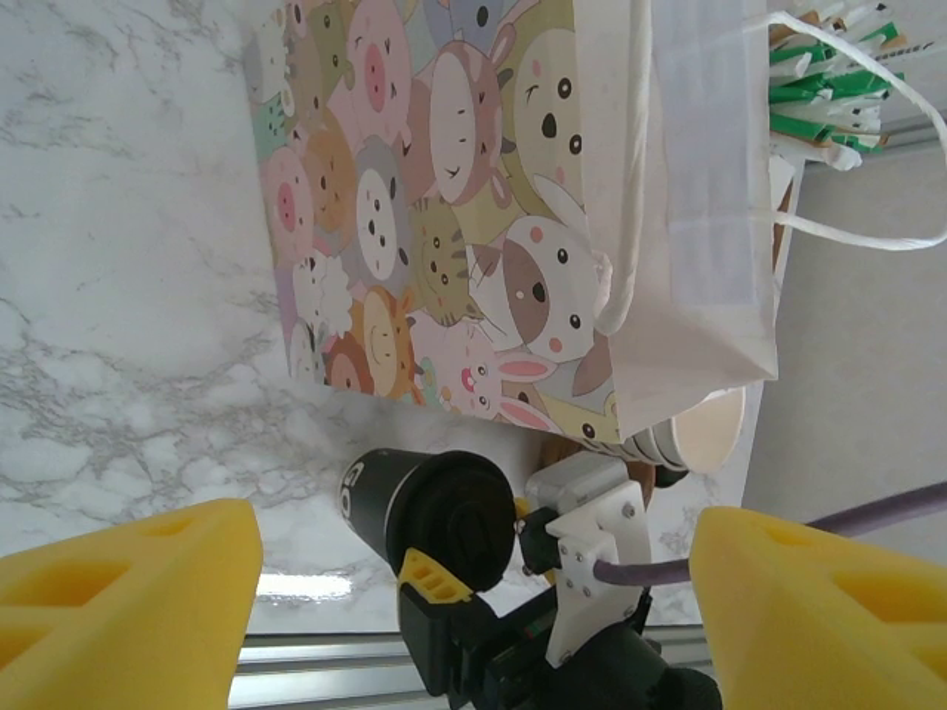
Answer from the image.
What distance along the pointing axis separates the jaws from the cup seen at (378, 496), in centimeters? No need to be exact. Leave out the unit.
18
Give me the side offset to the cup seen at (378, 496), measured from the fingertips. In centimeters, please. No need to be exact.
left 6
